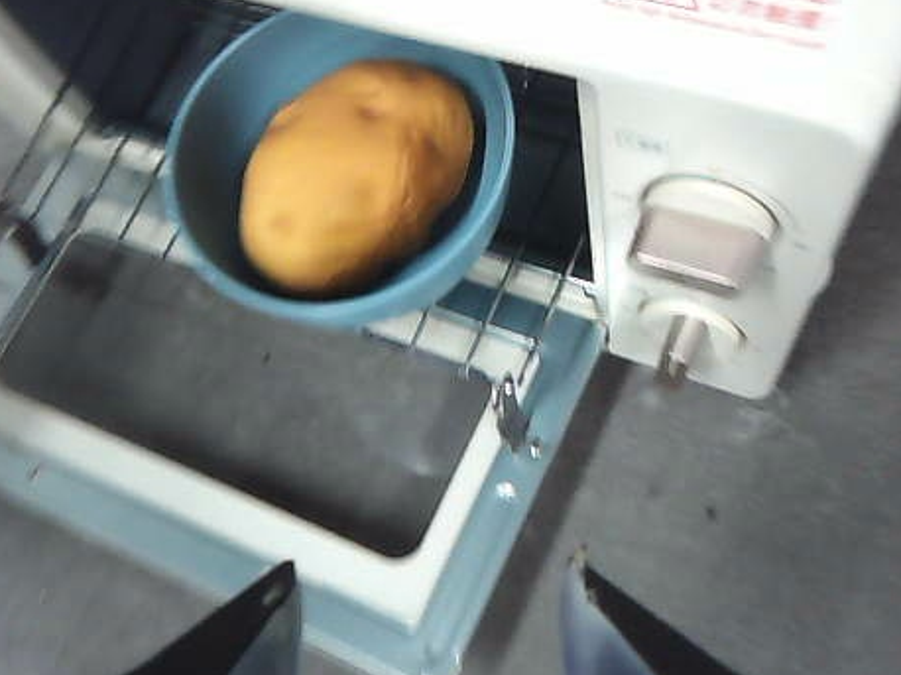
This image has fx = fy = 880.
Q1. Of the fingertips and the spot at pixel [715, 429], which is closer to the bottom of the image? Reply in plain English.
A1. The fingertips are nearer the bottom of the image than the spot at pixel [715, 429].

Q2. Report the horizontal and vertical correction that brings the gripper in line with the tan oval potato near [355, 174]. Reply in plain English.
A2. Just 24 mm to the left and 42 mm up.

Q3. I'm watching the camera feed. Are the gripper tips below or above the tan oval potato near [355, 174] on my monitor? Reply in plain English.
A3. In the photo, the gripper tips are below the tan oval potato near [355, 174].

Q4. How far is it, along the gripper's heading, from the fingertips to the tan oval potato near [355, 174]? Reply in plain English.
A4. Roughly 166 mm.

